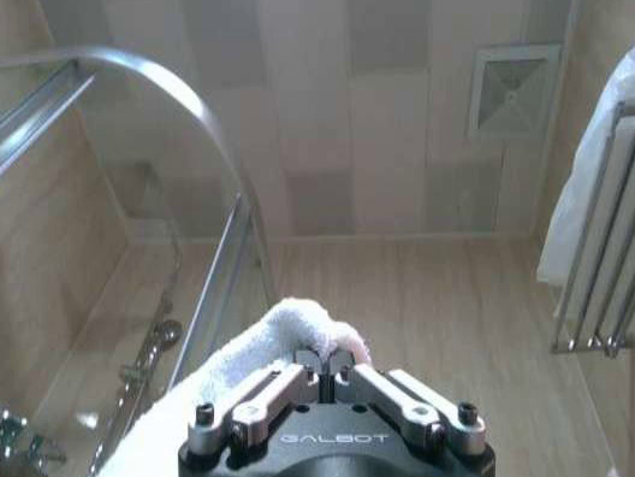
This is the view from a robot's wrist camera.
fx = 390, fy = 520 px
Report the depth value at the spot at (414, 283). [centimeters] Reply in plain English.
The spot at (414, 283) lies at roughly 164.1 centimeters from the camera.
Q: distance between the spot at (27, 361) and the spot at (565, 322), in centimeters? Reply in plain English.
In the real scene, the spot at (27, 361) and the spot at (565, 322) are separated by 179.7 centimeters, point to point.
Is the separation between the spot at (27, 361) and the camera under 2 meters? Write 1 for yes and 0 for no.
1
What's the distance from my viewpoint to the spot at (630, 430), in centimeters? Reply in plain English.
The distance from the camera to the spot at (630, 430) is 108.0 centimeters.
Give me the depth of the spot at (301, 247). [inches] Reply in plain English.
The z-distance from the camera to the spot at (301, 247) is 73.9 inches.
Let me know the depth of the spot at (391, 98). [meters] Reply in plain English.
Measured from the camera, the spot at (391, 98) is 1.511 meters away.
